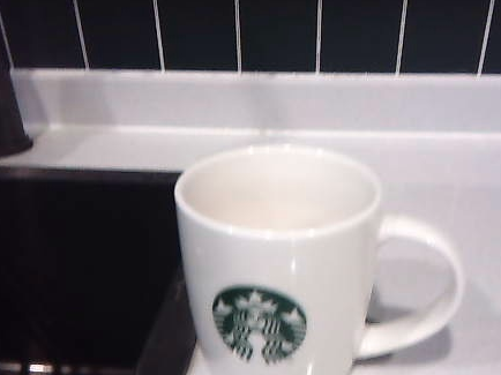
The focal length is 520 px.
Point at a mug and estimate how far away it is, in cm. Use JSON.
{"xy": [311, 267], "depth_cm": 19.2}
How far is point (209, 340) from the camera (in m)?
0.229
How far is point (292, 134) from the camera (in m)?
0.536
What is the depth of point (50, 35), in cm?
52.5
